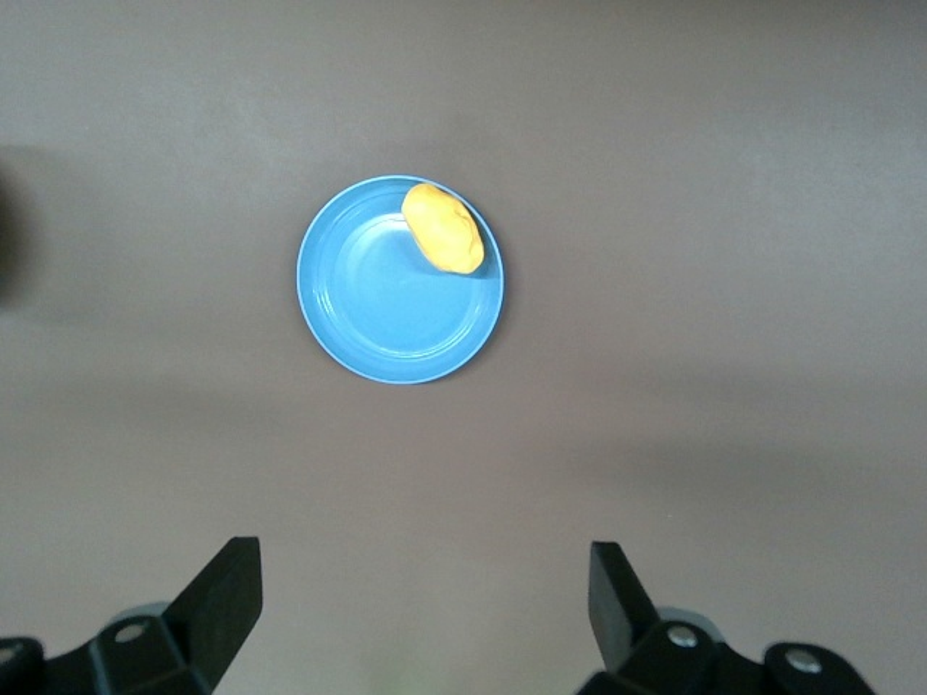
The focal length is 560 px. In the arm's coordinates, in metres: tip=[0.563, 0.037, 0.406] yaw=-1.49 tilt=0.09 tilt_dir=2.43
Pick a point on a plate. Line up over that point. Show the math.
Plate: pixel (361, 303)
Spot straight below the gripper: (478, 337)
Gap right in the picture ≈ -0.118 m
Gap up in the picture ≈ 0.035 m
Picture right, in the arm's axes = (cos(yaw), sin(yaw)) = (cos(-1.49), sin(-1.49)) = (0.081, -0.997)
Picture up, in the arm's axes = (-sin(yaw), cos(yaw)) = (0.997, 0.081)
Move = gap right × picture right + gap up × picture up = -0.118 × (0.081, -0.997) + 0.035 × (0.997, 0.081) = (0.025, 0.120) m
Goal = tip + move = (0.563, 0.037) + (0.025, 0.120) = (0.588, 0.157) m
Distance to move = √(0.025² + 0.120²) = 0.123 m
Lined up already (within 0.02 m)? 0.123 ≥ 0.02, so no
